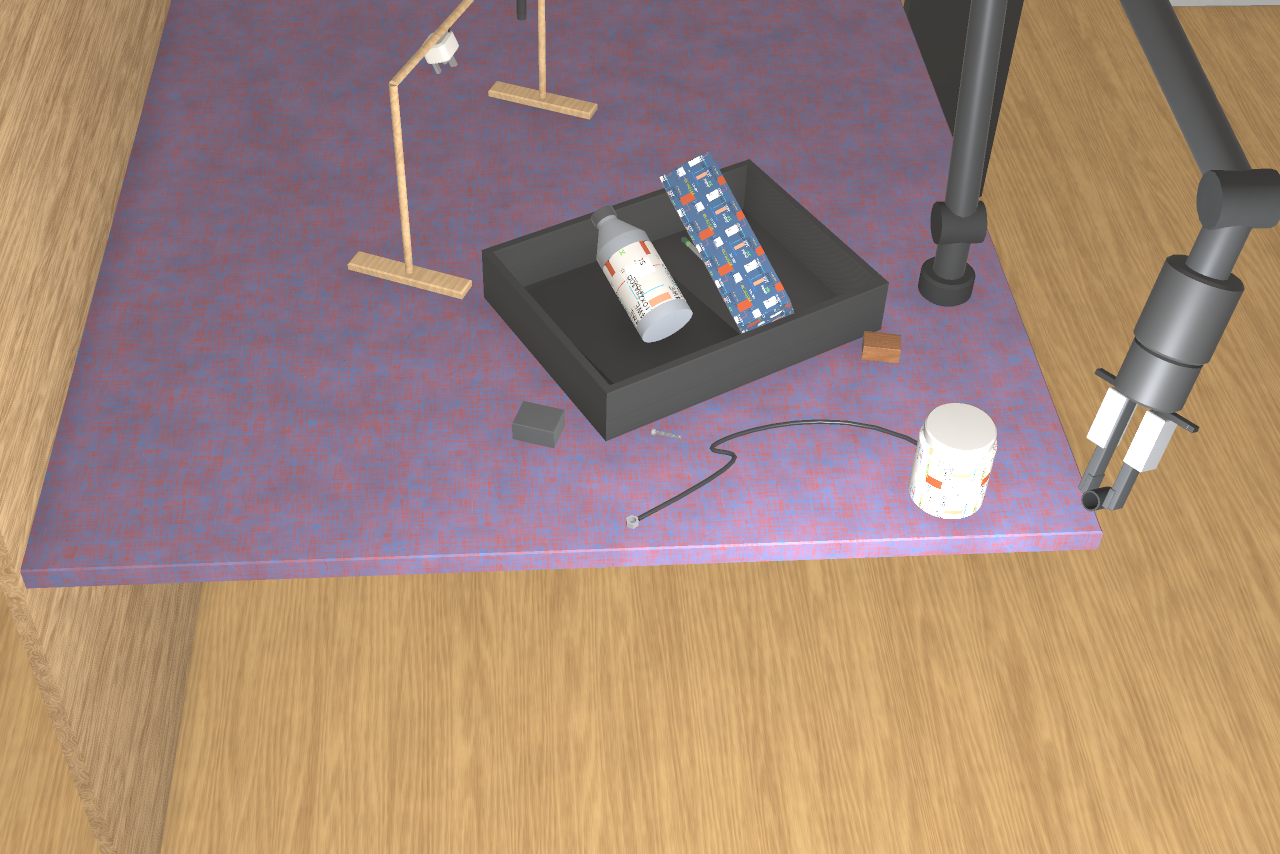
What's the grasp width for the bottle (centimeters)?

~7 cm.

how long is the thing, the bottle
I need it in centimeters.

~18 cm.

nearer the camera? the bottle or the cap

The cap.

